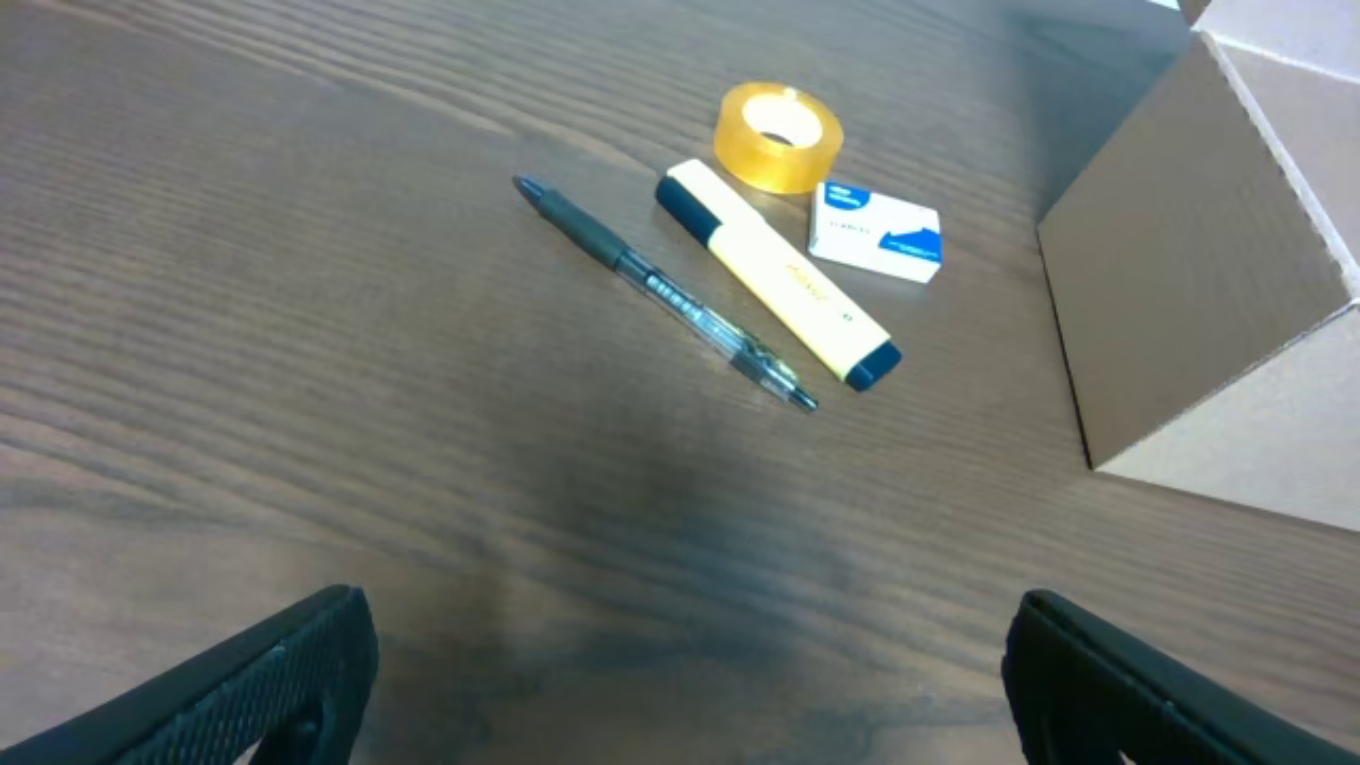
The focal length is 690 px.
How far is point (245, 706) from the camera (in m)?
0.071
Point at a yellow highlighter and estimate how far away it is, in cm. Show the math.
Position in the image: (795, 290)
Edge pixels: (671, 168), (882, 374)
Span in the image = √((882 - 671)² + (374 - 168)²) = 295 px
True span ≈ 11.5 cm
Depth = focal length · true span / span in the image = 690 · 11.5 / 295 = 26.9 cm
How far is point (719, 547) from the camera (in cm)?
20.9
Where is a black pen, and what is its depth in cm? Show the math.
Position in the image: (598, 241)
Edge pixels: (518, 176), (815, 407)
Span in the image = √((815 - 518)² + (407 - 176)²) = 376 px
True span ≈ 14.4 cm
Depth = focal length · true span / span in the image = 690 · 14.4 / 376 = 26.4 cm
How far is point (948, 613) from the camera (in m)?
0.213
